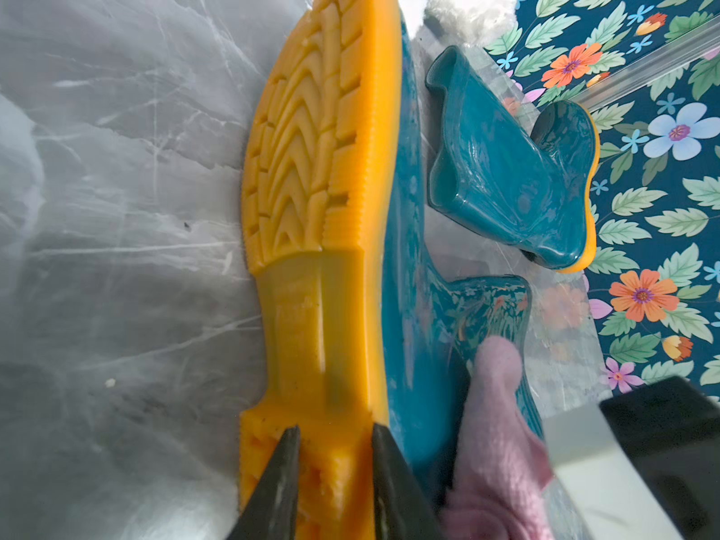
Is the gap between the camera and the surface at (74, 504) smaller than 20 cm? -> Yes
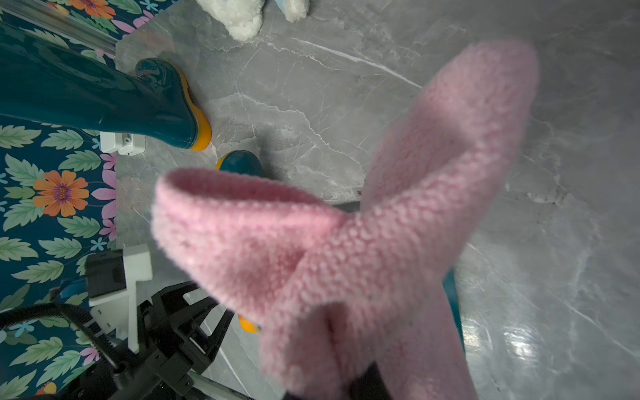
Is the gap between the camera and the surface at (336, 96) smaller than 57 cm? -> Yes
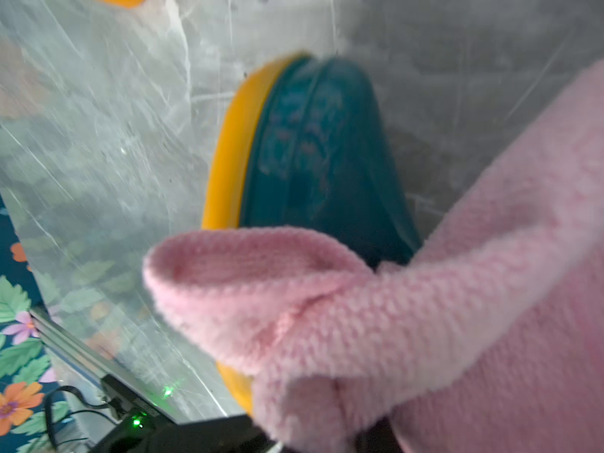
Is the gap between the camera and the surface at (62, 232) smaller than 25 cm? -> No
